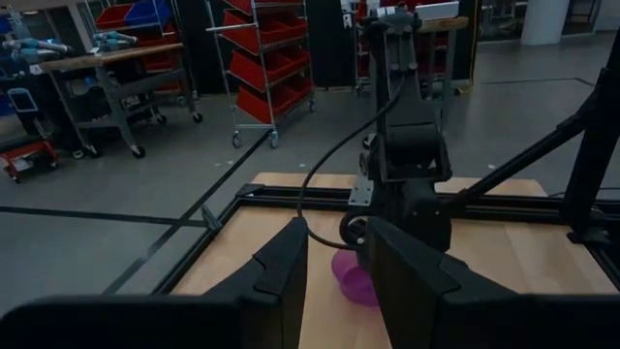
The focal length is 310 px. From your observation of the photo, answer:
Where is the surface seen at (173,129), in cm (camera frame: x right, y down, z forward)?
(-175.9, -61.6, 397.1)

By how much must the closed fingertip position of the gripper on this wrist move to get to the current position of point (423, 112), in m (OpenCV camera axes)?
(0.130, -0.100, 0.283)

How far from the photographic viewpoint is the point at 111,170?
9.972 ft

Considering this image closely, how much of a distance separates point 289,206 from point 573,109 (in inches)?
143.37

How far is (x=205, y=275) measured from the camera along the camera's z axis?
23.58 inches

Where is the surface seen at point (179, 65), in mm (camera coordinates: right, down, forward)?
(-1685, -1428, 3961)

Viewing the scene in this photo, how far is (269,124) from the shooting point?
10.144 ft

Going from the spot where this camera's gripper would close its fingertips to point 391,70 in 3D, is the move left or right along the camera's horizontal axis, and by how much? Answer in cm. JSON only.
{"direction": "right", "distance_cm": 9.6}

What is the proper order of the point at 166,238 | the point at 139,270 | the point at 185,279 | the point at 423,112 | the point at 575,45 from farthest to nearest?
the point at 575,45 > the point at 166,238 > the point at 139,270 > the point at 185,279 > the point at 423,112

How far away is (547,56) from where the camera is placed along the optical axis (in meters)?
5.067

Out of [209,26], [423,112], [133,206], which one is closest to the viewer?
[423,112]

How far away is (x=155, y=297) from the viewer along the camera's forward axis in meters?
0.036

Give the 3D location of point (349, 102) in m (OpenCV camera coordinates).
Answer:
(0.496, -1.016, 4.222)

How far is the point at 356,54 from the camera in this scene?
413.9cm

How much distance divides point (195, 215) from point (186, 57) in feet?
11.209

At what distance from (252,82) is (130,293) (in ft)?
6.634

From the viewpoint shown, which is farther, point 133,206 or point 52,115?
point 52,115

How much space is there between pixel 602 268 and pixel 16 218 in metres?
3.362

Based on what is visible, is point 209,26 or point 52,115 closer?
point 52,115

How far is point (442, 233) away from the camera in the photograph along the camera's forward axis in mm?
342

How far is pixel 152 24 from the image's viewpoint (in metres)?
4.526

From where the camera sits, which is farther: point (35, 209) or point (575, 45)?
point (575, 45)

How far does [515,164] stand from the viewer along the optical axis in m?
0.594

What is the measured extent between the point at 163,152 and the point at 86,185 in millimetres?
760

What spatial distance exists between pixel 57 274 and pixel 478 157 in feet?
9.660

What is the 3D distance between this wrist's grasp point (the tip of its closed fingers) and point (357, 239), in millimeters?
384

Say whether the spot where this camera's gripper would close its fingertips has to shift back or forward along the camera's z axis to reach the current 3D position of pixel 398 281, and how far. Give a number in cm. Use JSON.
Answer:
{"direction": "back", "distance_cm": 3.0}
